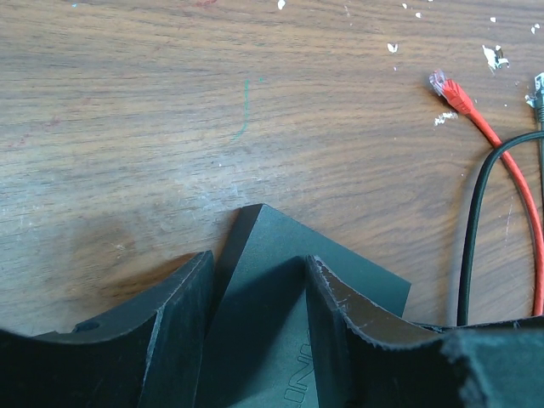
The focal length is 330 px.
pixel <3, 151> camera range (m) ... 0.124
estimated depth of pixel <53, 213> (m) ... 0.130
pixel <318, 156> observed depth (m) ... 0.189
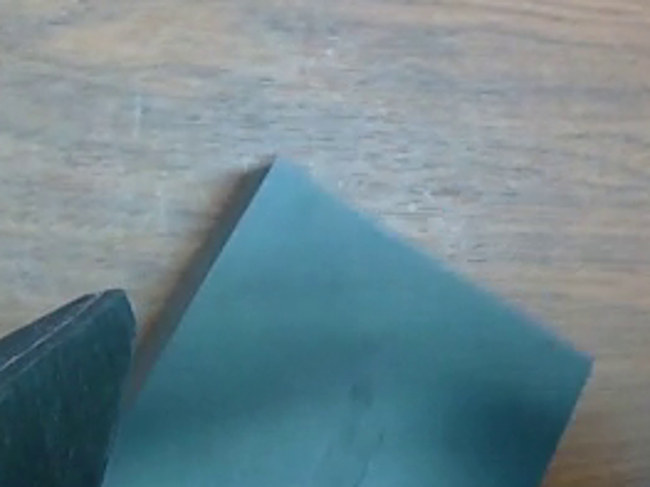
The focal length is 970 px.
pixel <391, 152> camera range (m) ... 0.256
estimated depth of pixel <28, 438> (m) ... 0.119
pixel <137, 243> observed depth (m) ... 0.236
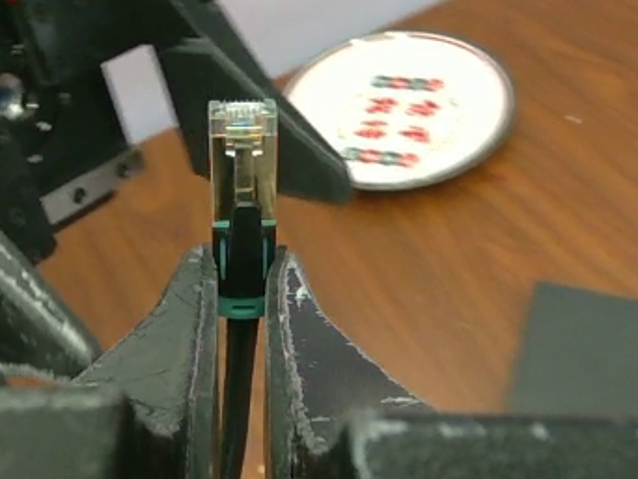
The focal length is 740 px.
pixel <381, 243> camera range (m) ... 0.568
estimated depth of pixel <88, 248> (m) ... 0.617
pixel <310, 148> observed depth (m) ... 0.220
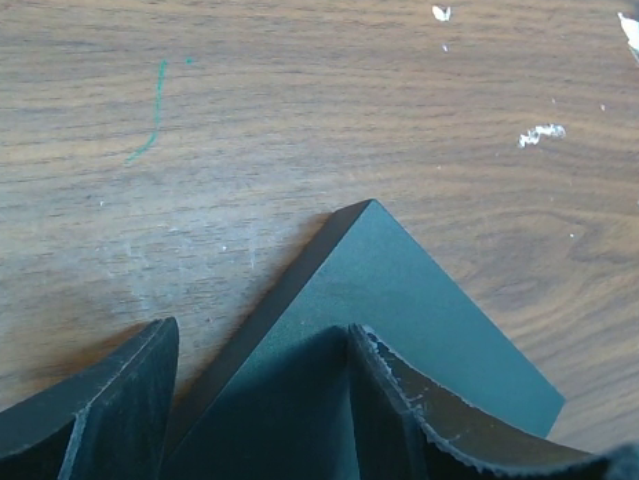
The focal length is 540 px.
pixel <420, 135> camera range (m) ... 0.203
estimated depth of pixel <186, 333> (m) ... 0.158
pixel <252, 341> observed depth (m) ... 0.146
